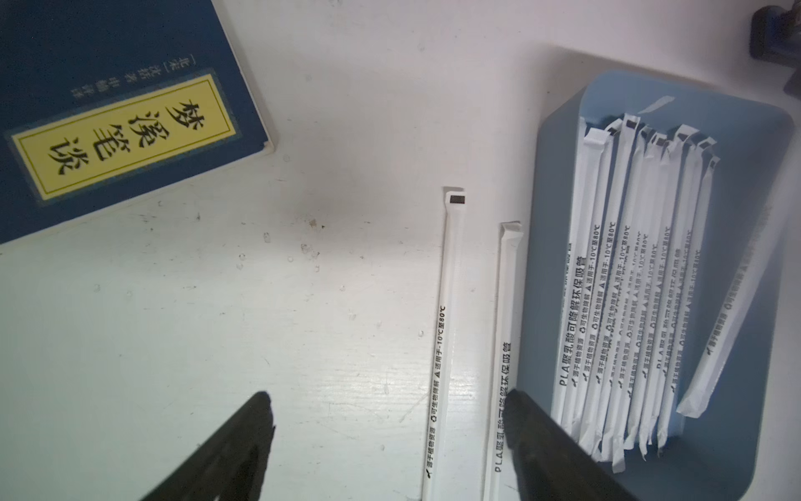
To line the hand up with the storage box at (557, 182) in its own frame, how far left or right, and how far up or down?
right 10.1 centimeters / up 4.2 centimeters
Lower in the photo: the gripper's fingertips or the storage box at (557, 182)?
the gripper's fingertips
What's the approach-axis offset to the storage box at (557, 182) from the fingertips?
11.2 centimeters
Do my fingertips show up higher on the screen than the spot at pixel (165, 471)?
yes
